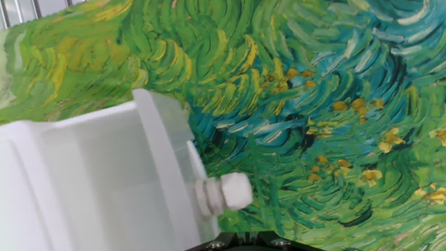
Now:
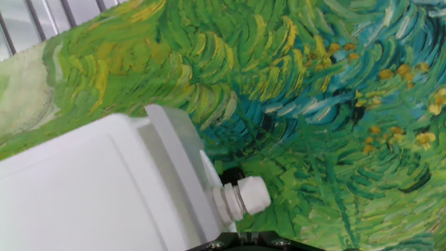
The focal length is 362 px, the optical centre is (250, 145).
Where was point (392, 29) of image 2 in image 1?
[352, 61]
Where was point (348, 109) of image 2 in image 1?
[299, 135]
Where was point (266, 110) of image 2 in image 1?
[217, 125]
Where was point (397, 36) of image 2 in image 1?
[356, 69]
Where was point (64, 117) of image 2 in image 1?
[18, 105]
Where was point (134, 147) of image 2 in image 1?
[34, 154]
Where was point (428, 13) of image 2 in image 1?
[391, 50]
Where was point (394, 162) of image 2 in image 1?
[337, 194]
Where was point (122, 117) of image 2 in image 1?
[27, 122]
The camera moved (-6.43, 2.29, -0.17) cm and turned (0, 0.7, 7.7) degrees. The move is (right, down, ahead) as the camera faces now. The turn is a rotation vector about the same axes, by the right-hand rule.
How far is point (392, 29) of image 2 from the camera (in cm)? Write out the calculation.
In image 1: (352, 61)
Lens distortion: small
Without the rotation = (352, 61) rotated by (0, -0.7, -7.7) degrees = (335, 49)
Shift in x = 335 - 392 = -57 px
Pixels from centre = 335 - 250 = 85 px
Depth = (focal length * move right - pixels from centre * move ahead) / shift = (362 * (-6.43) - 85 * (-0.17)) / (-57) = (-2327.66 - (-14.45)) / (-57) = -2313.21 / (-57) = 40.6 cm
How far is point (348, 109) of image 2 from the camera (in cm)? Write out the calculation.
In image 1: (299, 135)
Lens distortion: small
Without the rotation = (299, 135) rotated by (0, -0.7, -7.7) degrees = (293, 129)
Shift in x = 293 - 348 = -55 px
Pixels from centre = 293 - 250 = 43 px
Depth = (focal length * move right - pixels from centre * move ahead) / shift = (362 * (-6.43) - 43 * (-0.17)) / (-55) = (-2327.66 - (-7.31)) / (-55) = -2320.35 / (-55) = 42.2 cm
